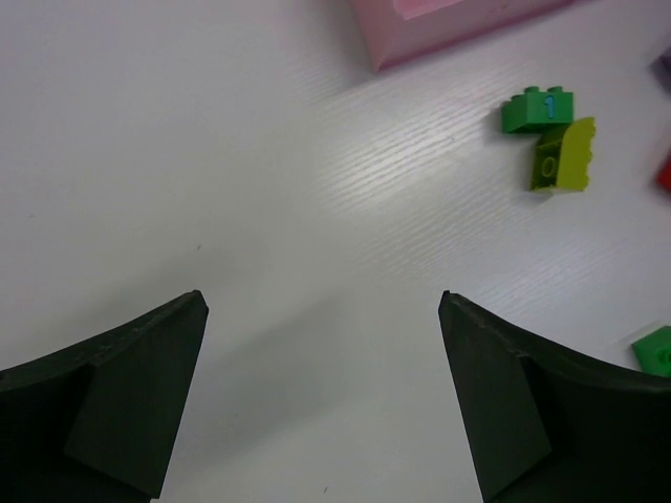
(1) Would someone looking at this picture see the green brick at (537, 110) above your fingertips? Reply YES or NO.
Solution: YES
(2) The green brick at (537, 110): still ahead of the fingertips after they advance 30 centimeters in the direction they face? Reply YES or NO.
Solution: NO
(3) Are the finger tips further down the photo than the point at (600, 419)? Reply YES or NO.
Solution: NO
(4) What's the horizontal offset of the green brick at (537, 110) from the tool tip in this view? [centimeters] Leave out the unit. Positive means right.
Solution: 13.0
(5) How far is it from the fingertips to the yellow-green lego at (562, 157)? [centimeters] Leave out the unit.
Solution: 19.7
